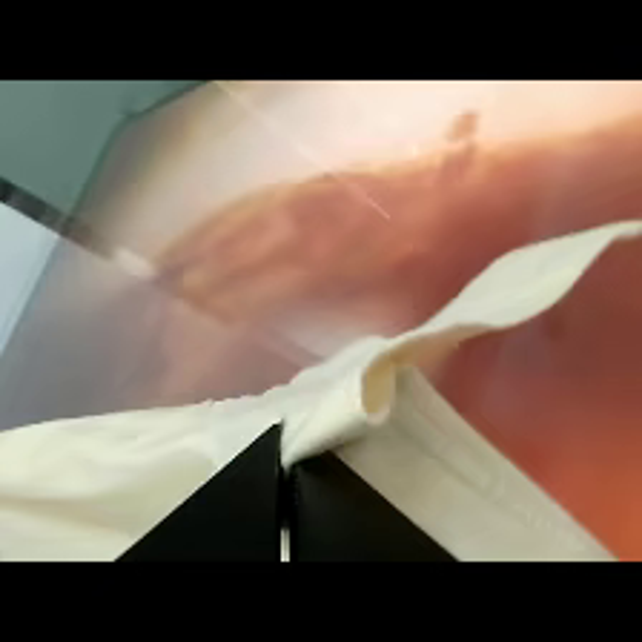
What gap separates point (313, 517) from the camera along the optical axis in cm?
11.9

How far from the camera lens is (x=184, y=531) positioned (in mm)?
109

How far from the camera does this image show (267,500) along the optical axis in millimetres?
124

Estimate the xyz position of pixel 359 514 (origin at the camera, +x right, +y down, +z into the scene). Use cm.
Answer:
(1.4, 2.8, 11.6)

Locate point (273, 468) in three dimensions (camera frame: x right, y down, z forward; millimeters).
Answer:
(-1, 24, 140)

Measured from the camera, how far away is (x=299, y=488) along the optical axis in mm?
134

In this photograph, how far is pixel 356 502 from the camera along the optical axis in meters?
0.121

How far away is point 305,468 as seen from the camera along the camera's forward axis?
0.459 ft

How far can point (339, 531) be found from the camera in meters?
0.110

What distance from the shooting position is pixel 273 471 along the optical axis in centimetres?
13.8

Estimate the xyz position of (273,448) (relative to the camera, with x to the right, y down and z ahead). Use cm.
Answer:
(-0.1, 2.1, 15.1)

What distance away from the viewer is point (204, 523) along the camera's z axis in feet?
0.367
